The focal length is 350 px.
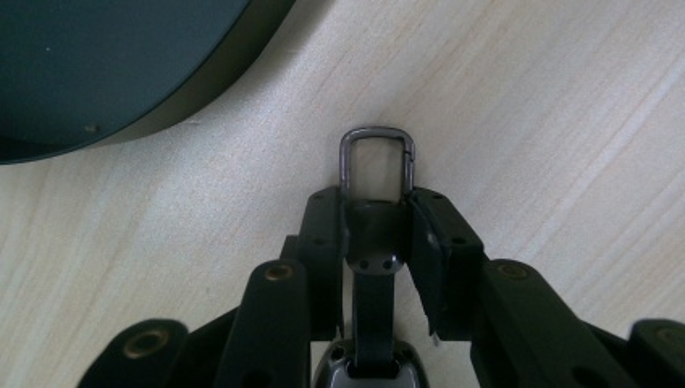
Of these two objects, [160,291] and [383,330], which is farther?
[160,291]

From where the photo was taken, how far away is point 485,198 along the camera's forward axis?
4.23 inches

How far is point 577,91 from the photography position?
0.099m

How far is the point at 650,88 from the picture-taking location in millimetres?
99

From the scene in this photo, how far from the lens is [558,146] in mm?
103

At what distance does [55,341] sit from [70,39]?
0.325 feet

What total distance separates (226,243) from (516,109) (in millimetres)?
96

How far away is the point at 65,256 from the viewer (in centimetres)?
11.1

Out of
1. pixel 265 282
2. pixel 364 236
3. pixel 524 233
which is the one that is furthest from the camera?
pixel 524 233

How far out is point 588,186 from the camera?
106mm

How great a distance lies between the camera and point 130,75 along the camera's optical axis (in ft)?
0.320

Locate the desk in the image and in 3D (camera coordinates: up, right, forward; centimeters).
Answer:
(525, 97), at (2.8, 5.2, 10.0)

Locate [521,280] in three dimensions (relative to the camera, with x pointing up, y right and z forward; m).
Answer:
(-0.016, 0.034, 0.067)

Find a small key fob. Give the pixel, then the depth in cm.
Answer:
(374,243), 8.7 cm

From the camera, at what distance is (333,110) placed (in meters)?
0.101

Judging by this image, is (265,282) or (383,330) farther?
(383,330)

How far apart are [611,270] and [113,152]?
0.522 ft

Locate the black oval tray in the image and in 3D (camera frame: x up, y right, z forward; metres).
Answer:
(96, 65), at (0.036, -0.069, 0.097)

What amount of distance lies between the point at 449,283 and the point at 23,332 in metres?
0.141

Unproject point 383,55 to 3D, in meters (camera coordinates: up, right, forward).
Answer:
(0.038, 0.011, 0.097)
